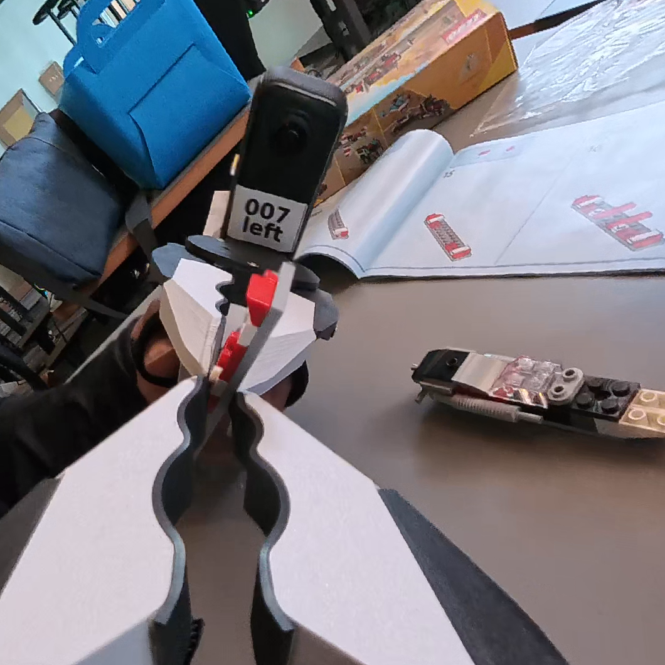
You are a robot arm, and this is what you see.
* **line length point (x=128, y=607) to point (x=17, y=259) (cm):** 107
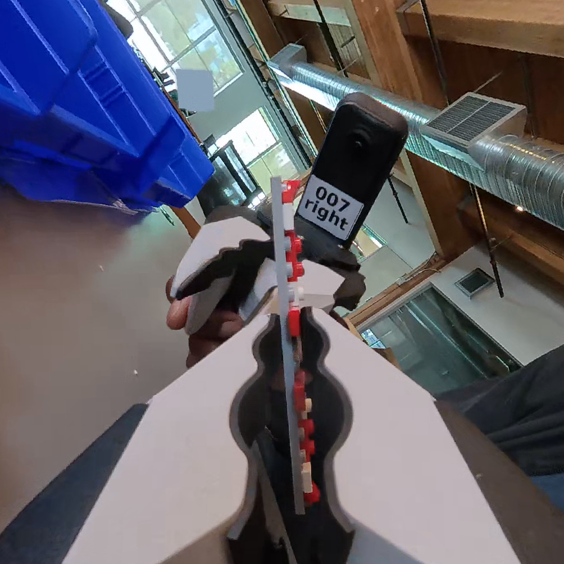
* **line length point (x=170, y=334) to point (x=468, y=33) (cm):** 446
